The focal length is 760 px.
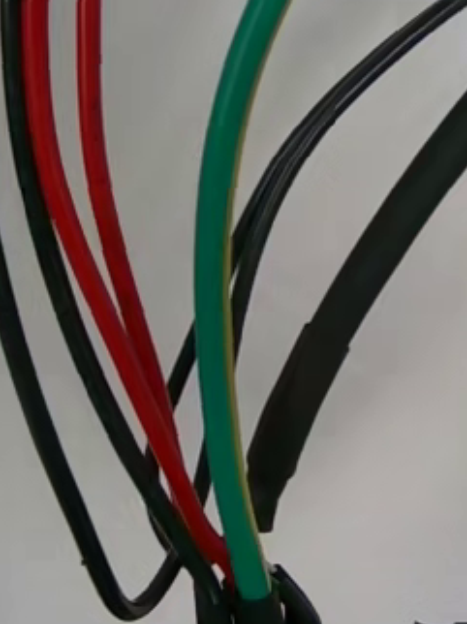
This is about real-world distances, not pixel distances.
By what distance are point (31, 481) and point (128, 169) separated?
10.2cm

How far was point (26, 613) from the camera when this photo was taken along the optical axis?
0.820 ft

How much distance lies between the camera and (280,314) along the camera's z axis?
163 mm

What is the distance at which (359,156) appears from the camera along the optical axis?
138 millimetres

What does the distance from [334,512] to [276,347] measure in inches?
1.99

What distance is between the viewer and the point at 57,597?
24.1 cm

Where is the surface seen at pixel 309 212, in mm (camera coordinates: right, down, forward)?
(15, -19, 147)

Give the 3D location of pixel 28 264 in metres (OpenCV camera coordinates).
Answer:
(-0.045, -0.011, 0.172)

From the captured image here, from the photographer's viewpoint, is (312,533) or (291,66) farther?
(312,533)

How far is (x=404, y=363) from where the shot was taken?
0.160 m

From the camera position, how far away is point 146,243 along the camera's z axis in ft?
0.526

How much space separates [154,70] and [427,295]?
6.7 centimetres

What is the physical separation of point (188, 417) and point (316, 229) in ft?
0.188

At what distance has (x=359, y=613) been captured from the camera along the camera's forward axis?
214mm

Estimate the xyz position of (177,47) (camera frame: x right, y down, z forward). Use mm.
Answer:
(-10, -46, 133)

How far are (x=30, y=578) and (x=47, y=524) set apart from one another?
0.029 meters

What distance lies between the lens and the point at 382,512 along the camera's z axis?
188 mm

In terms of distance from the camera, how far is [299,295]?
0.521 ft

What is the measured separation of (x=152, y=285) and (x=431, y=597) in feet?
0.380
